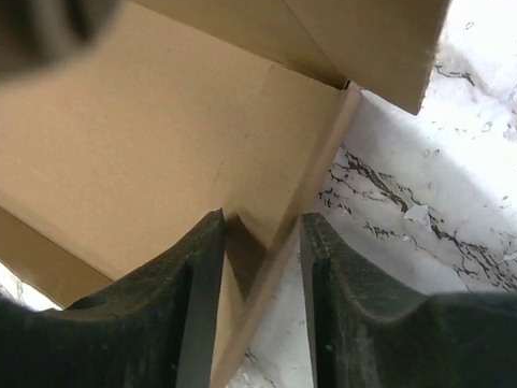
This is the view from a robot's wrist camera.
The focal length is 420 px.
- the box at <213, 100> camera depth: 18.3 centimetres
- L/R of the box at <213, 100> w.r.t. gripper: left
